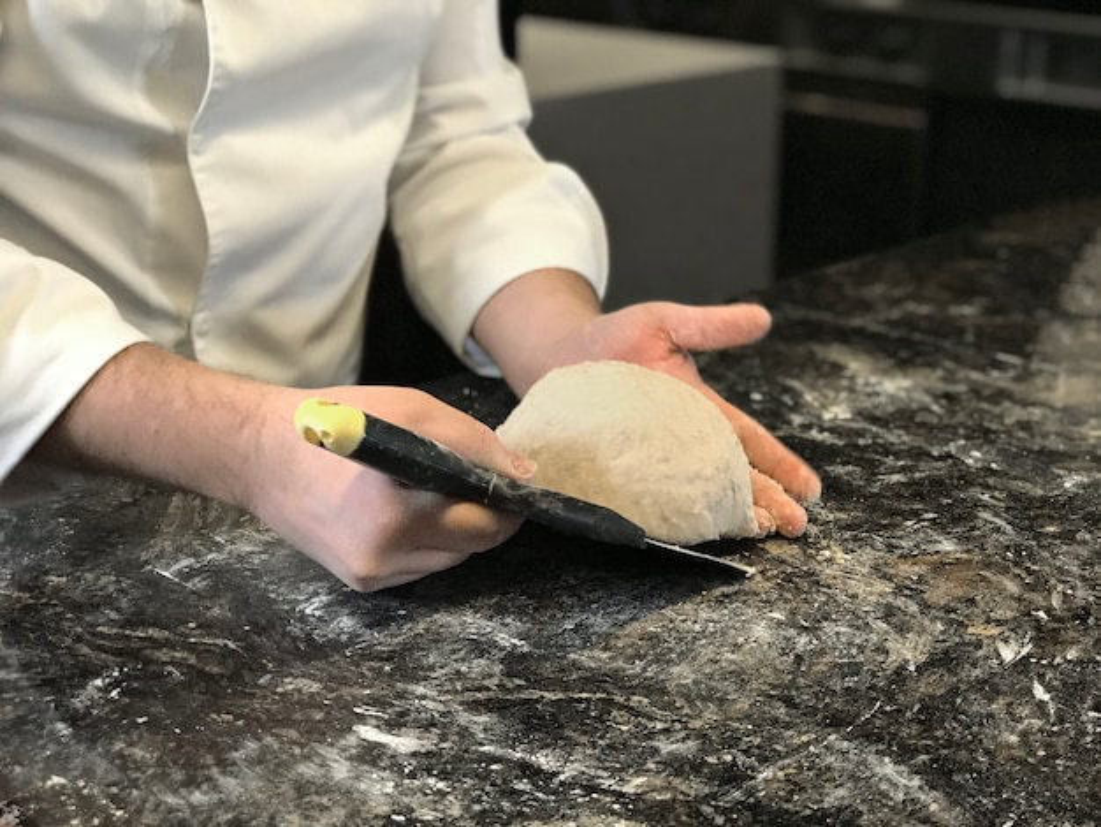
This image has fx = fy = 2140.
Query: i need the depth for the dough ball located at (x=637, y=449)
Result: 1062 mm
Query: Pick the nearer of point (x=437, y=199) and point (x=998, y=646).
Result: point (x=998, y=646)
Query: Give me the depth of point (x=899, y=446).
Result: 1175 mm
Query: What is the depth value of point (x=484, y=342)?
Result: 1280 mm
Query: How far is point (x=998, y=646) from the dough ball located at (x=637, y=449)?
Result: 204 mm
